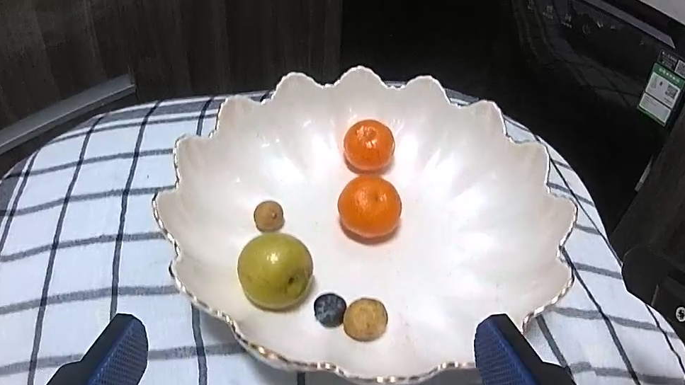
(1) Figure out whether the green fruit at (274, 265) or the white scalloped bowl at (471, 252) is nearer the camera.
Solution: the green fruit
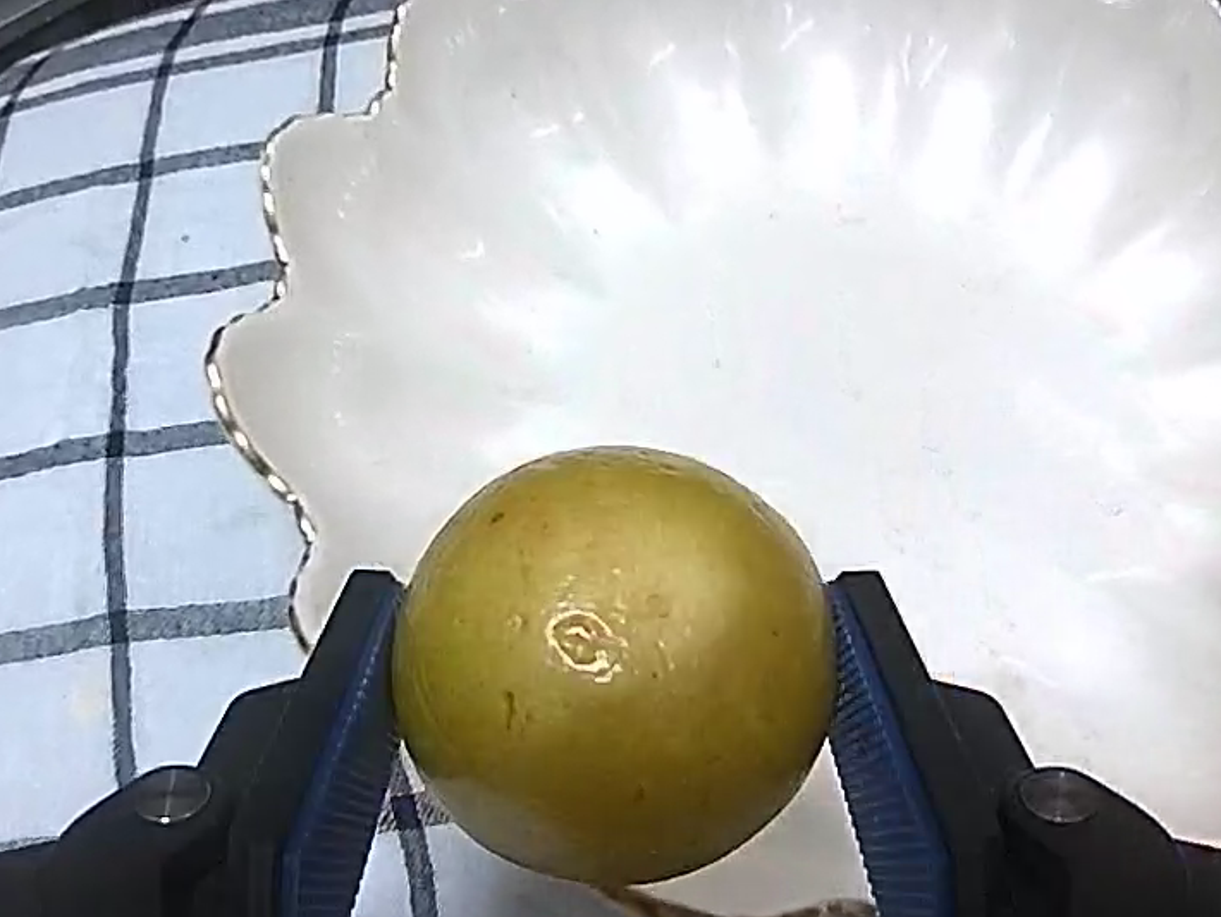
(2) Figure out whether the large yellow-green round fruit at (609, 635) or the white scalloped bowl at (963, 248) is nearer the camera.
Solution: the large yellow-green round fruit
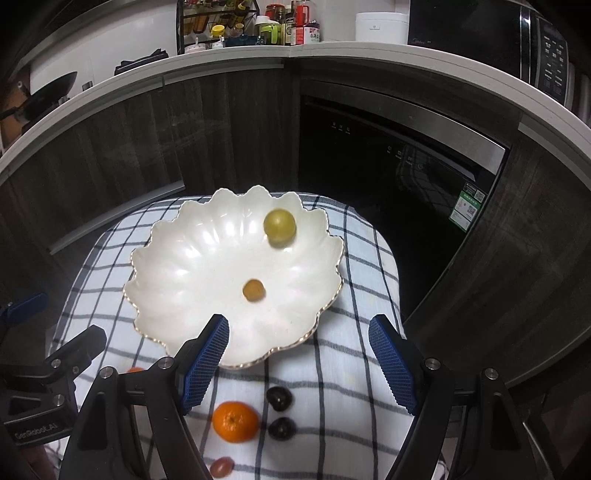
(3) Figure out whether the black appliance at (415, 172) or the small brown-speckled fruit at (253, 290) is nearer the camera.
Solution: the small brown-speckled fruit
